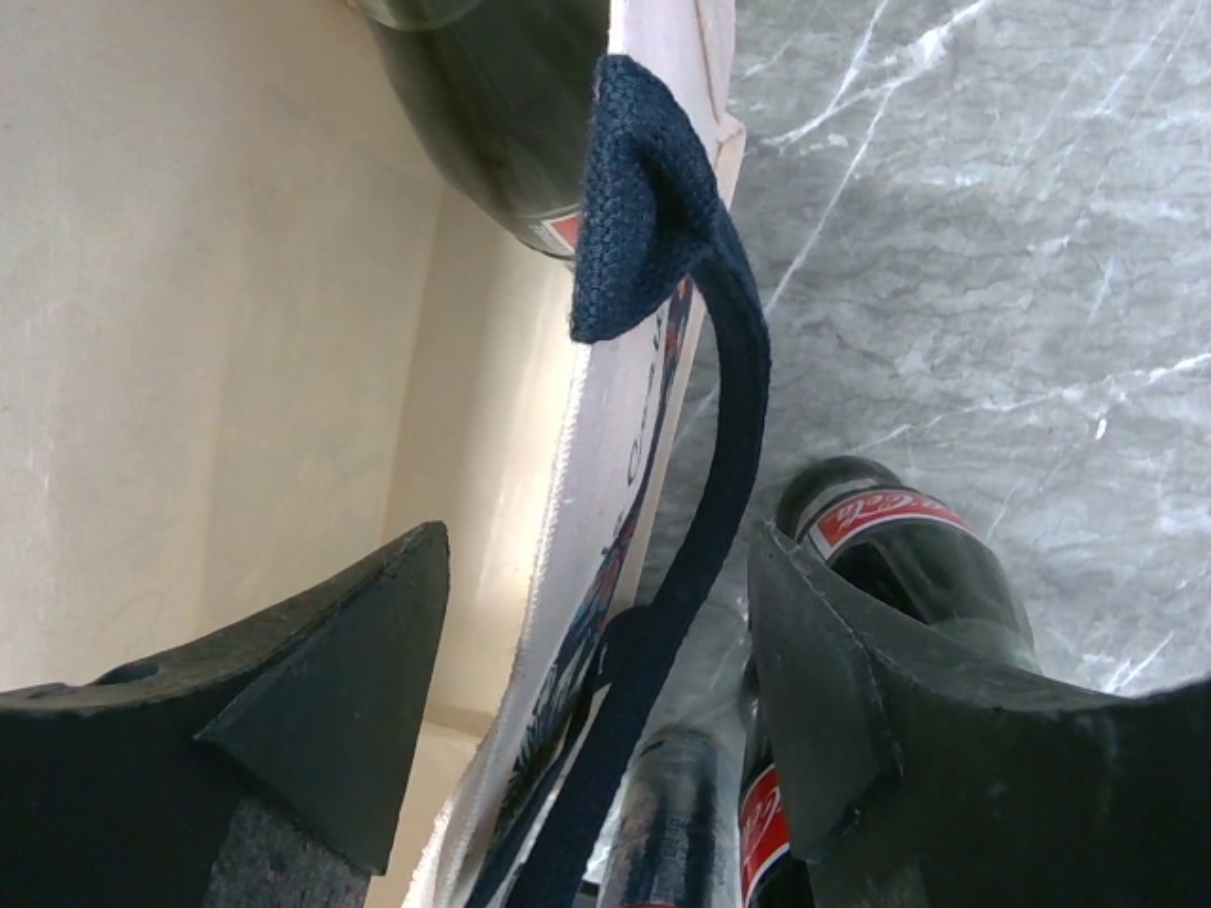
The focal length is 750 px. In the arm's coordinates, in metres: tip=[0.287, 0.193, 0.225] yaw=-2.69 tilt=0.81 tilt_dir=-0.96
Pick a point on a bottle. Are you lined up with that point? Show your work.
Bottle: pixel (489, 74)
Going straight down, the gripper lands at: (593, 541)
Error right in the image ≈ -0.017 m
Error up in the image ≈ 0.089 m
Image right, in the arm's axes = (cos(yaw), sin(yaw)) = (cos(-2.69), sin(-2.69)) = (-0.900, -0.436)
Image up, in the arm's axes = (-sin(yaw), cos(yaw)) = (0.436, -0.900)
Move = error right · image right + error up · image up = -0.017 · (-0.900, -0.436) + 0.089 · (0.436, -0.900) = (0.054, -0.073) m
New position = tip + move = (0.287, 0.193) + (0.054, -0.073) = (0.341, 0.120) m
Distance to move = √(0.054² + (-0.073)²) = 0.091 m
Lined up (within 0.02 m)? 0.091 ≥ 0.02, so no
